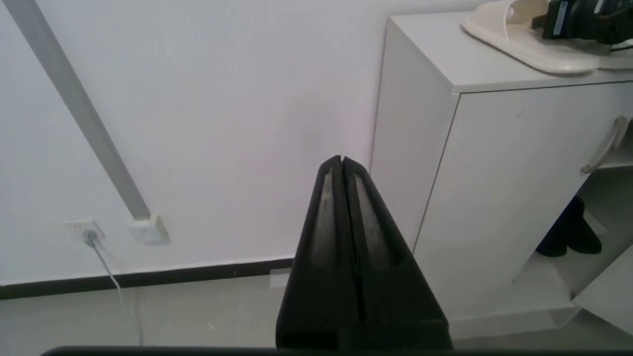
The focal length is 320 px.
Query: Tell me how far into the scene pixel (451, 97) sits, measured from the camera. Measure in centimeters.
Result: 33.9 cm
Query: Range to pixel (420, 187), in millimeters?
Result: 453 mm
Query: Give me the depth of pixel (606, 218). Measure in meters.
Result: 0.689 m
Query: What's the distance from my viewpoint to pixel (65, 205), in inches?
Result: 29.1 in
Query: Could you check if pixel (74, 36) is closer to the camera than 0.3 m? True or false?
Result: false
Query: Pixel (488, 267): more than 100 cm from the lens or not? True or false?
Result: false
